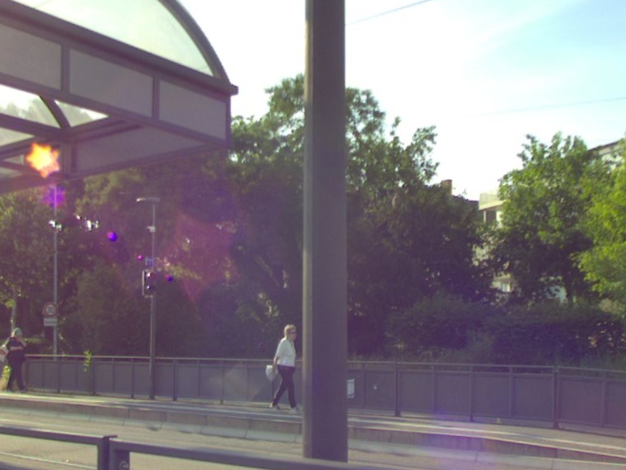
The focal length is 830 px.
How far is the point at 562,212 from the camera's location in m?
32.2

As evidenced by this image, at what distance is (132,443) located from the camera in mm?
12647

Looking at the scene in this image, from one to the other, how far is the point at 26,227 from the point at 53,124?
17.0 meters

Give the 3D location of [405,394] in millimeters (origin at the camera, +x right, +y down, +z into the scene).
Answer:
(1641, 2792, 14943)

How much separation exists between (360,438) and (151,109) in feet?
29.7

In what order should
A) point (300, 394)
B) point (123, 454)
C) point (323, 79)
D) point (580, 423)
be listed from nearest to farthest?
point (323, 79)
point (123, 454)
point (580, 423)
point (300, 394)

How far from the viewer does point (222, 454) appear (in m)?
11.4

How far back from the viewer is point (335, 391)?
15.8m

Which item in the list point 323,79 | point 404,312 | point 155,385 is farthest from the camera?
point 404,312

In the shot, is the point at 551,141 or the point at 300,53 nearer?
the point at 300,53

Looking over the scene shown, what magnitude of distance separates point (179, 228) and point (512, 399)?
16460mm

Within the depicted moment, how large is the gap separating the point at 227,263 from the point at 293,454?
19.8 meters

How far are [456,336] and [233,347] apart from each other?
9.44 meters

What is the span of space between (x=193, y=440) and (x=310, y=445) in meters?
2.08

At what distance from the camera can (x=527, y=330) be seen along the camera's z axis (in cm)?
2439

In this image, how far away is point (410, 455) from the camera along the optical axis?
11.5 m

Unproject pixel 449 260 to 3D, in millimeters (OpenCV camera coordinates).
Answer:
(5113, 981, 32282)

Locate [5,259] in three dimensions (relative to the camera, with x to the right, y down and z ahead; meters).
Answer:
(-8.10, 0.59, 21.09)

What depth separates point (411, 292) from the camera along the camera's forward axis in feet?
99.6

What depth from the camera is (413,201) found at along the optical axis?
3568cm

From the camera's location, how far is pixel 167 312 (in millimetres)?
32969

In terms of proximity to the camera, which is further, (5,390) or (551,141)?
(551,141)

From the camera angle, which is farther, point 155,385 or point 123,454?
point 155,385
